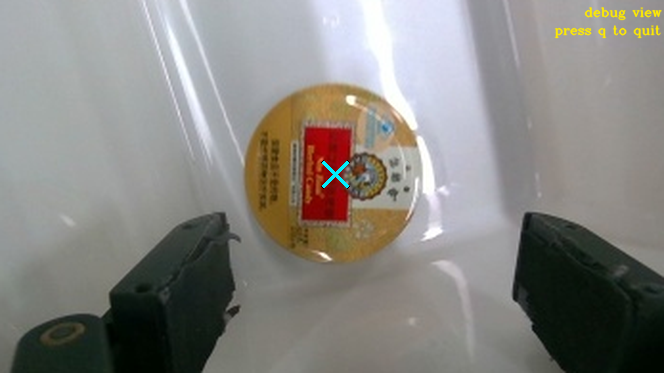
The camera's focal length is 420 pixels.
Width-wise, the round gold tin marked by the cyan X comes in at 2.6 inches.
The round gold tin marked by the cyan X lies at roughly 6.2 inches from the camera.
